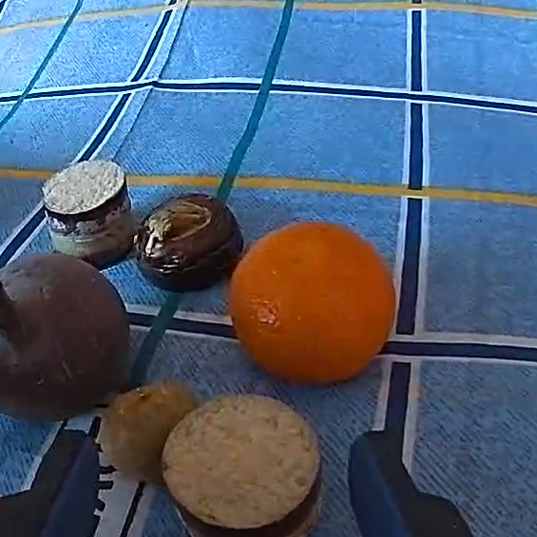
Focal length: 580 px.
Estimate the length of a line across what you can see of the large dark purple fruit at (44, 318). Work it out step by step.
Real size ≈ 4.5 cm
Edges: (44, 254), (44, 418)
Apparent size = 418 − 254 = 164 px
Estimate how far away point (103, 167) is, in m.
0.216
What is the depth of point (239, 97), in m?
0.288
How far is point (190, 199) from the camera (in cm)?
20.2
